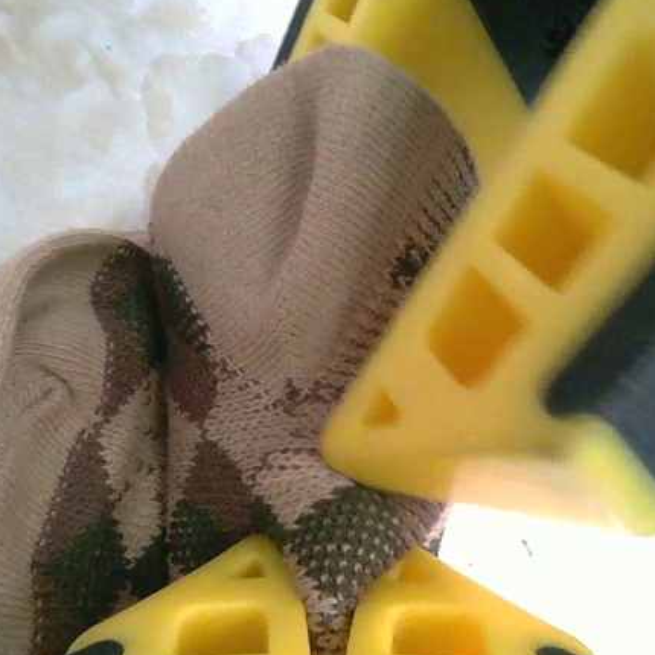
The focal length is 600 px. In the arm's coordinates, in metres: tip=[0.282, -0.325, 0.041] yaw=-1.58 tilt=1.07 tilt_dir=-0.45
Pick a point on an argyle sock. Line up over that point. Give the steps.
Argyle sock: at (226, 450)
Spot straight below the gripper: (327, 580)
Error right in the image ≈ -0.022 m
Error up in the image ≈ 0.016 m
Image right, in the arm's axes = (cos(yaw), sin(yaw)) = (cos(-1.58), sin(-1.58)) = (-0.009, -1.000)
Image up, in the arm's axes = (-sin(yaw), cos(yaw)) = (1.000, -0.009)
Move = error right × image right + error up × image up = -0.022 × (-0.009, -1.000) + 0.016 × (1.000, -0.009) = (0.016, 0.022) m
New position = tip + move = (0.282, -0.325) + (0.016, 0.022) = (0.298, -0.303) m
Distance to move = √(0.016² + 0.022²) = 0.027 m
Lined up before the move (within 0.02 m)? 0.027 ≥ 0.02, so no
